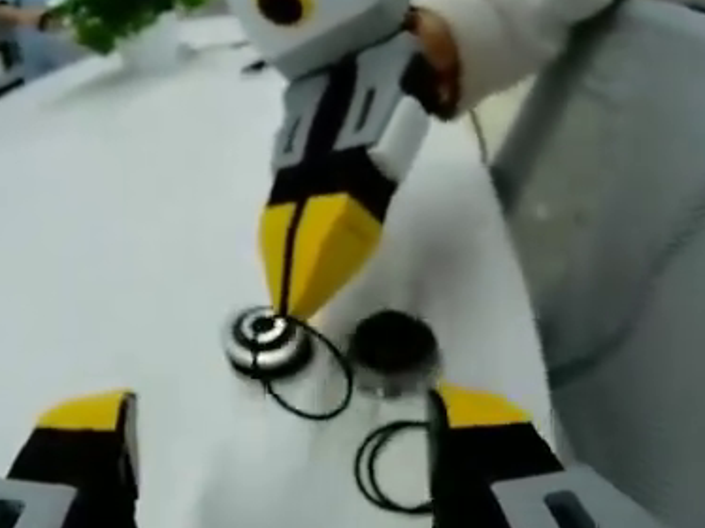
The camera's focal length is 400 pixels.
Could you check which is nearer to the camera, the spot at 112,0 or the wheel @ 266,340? That's the wheel @ 266,340.
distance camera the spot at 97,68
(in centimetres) About 86.8 cm.
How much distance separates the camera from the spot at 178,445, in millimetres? The camera is 155 mm from the spot at 178,445.
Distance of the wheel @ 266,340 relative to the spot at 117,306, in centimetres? That's roughly 10.8 cm.
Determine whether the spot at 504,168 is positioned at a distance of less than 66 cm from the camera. Yes
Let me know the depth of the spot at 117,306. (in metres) The depth is 0.216 m.
